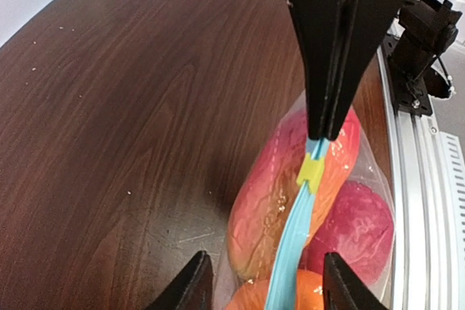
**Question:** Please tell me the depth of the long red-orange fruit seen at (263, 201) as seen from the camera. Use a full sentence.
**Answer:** The distance from the camera to the long red-orange fruit seen at (263, 201) is 12 cm.

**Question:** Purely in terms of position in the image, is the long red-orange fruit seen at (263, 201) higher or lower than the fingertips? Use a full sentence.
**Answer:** In the image, the long red-orange fruit seen at (263, 201) appears higher than the fingertips.

